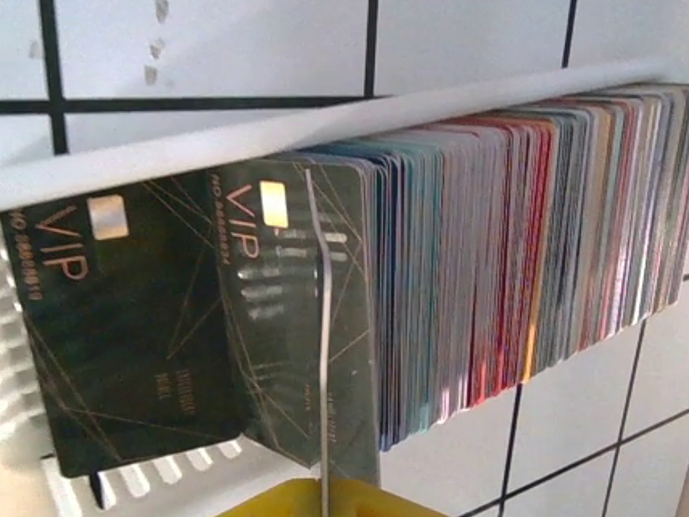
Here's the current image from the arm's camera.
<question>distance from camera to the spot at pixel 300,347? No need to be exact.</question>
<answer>approximately 17 cm</answer>
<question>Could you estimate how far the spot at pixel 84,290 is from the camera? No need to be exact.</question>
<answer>approximately 16 cm</answer>
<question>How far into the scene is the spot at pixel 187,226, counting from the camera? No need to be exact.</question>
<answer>approximately 17 cm</answer>
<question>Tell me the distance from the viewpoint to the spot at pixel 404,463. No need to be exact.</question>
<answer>approximately 28 cm</answer>
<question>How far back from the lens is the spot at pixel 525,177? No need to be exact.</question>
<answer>approximately 19 cm</answer>
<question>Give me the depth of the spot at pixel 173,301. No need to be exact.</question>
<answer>approximately 18 cm</answer>
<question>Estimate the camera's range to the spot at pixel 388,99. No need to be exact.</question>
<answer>approximately 20 cm</answer>
